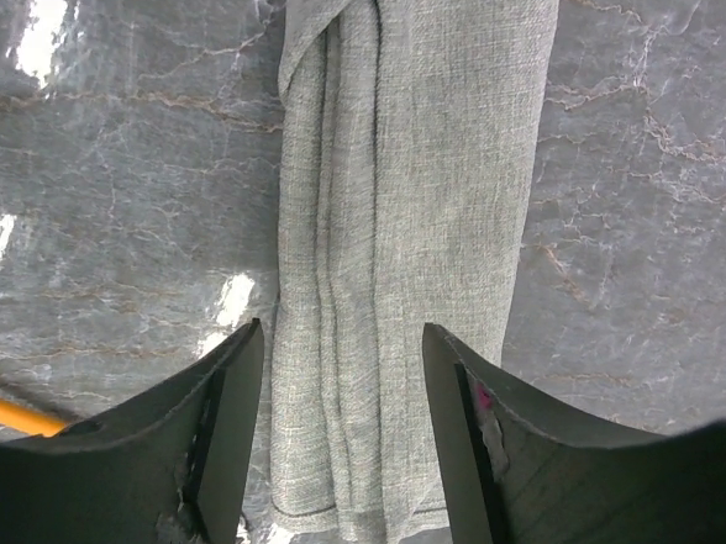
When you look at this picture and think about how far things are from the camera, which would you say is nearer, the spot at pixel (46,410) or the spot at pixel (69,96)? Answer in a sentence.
Of the spot at pixel (46,410) and the spot at pixel (69,96), the lower depth value goes to the spot at pixel (69,96).

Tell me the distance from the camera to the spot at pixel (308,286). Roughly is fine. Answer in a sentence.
The spot at pixel (308,286) has a depth from the camera of 17 centimetres.

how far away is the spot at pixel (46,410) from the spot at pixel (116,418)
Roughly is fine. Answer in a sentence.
The distance from the spot at pixel (116,418) to the spot at pixel (46,410) is 13 centimetres.

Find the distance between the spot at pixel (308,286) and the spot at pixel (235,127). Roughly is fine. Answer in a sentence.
The actual distance between the spot at pixel (308,286) and the spot at pixel (235,127) is close to 6 centimetres.

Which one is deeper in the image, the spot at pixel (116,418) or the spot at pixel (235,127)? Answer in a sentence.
Of the spot at pixel (235,127) and the spot at pixel (116,418), the one with the larger depth is the spot at pixel (235,127).

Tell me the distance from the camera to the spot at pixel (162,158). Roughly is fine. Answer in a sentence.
The spot at pixel (162,158) is at a depth of 15 centimetres.

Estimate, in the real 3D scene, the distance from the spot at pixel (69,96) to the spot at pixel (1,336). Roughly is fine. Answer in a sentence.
The estimated distance from the spot at pixel (1,336) to the spot at pixel (69,96) is 8 centimetres.

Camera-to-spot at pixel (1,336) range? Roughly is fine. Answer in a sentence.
The depth of the spot at pixel (1,336) is 16 centimetres.

